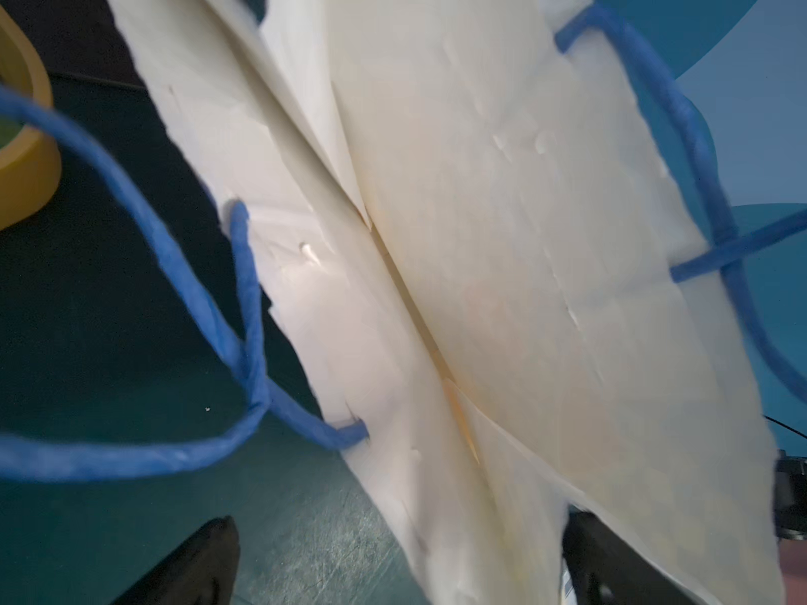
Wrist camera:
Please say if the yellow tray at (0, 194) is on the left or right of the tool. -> Left
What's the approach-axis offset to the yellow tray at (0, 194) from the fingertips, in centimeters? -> 9.7 centimeters
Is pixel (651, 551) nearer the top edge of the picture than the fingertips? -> No
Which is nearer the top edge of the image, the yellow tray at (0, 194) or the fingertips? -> The yellow tray at (0, 194)
